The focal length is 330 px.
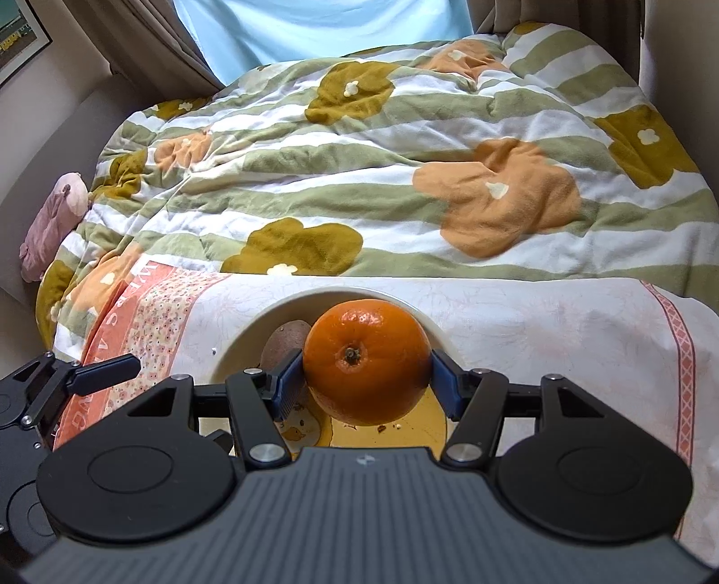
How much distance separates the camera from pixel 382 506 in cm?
4.4

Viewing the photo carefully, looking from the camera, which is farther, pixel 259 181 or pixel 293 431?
pixel 259 181

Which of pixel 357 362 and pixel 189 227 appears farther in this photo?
pixel 189 227

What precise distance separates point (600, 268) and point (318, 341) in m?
0.445

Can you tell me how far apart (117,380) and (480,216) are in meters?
0.497

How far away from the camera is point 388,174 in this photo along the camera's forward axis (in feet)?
1.918

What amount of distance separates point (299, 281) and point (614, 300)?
293 millimetres

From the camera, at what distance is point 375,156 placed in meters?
0.639

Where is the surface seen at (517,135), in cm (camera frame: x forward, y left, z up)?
(54.9, -29.2, 26.6)

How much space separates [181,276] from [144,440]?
0.406 meters

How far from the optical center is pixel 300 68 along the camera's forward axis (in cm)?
88.1

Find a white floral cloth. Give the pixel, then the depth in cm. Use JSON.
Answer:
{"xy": [539, 324], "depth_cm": 22.0}

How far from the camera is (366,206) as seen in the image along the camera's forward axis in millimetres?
566

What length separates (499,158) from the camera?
0.549m

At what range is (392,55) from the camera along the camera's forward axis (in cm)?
87.3

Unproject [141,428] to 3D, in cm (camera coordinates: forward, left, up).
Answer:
(5.6, 4.8, -3.3)

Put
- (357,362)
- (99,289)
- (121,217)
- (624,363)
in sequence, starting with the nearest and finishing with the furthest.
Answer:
1. (357,362)
2. (624,363)
3. (99,289)
4. (121,217)

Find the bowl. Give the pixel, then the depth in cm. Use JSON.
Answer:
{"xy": [238, 346], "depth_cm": 24.9}

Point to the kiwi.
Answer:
(283,344)

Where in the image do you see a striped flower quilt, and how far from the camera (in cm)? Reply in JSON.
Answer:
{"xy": [360, 180], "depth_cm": 59.6}

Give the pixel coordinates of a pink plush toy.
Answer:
(54,225)

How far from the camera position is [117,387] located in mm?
306
